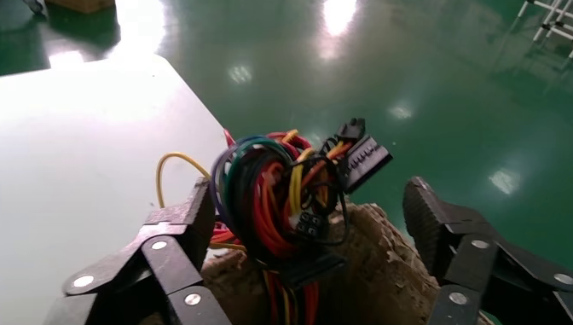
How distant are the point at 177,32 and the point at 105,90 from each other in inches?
69.40

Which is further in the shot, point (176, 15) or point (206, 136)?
point (176, 15)

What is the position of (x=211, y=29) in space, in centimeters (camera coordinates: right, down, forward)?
(-47.5, -84.3, 238.6)

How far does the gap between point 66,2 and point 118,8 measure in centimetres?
29.4

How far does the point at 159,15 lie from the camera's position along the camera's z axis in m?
2.422

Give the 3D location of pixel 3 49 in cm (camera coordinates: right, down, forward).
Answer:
(-143.7, -57.6, 188.3)

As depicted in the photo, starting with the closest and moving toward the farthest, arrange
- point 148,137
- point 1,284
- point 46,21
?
point 1,284 < point 148,137 < point 46,21

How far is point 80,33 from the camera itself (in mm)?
2105

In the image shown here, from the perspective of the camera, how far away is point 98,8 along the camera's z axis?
2.330 m

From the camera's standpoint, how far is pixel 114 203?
49.7 centimetres

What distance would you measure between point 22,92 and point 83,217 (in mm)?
317

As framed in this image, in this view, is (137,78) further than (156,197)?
Yes

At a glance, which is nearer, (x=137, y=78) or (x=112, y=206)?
(x=112, y=206)

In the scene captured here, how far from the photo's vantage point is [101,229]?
46.4 cm

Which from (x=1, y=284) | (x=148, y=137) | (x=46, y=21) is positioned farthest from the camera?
(x=46, y=21)

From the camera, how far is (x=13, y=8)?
220.3 cm

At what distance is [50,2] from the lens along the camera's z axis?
2.336m

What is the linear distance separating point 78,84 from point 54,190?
0.861ft

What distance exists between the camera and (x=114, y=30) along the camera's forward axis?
2199 millimetres

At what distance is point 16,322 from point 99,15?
2377 millimetres

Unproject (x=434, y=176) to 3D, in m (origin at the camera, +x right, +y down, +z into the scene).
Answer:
(0.652, 0.061, 1.642)

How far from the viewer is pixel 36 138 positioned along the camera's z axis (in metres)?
0.563

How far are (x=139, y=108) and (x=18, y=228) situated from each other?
27.8 centimetres
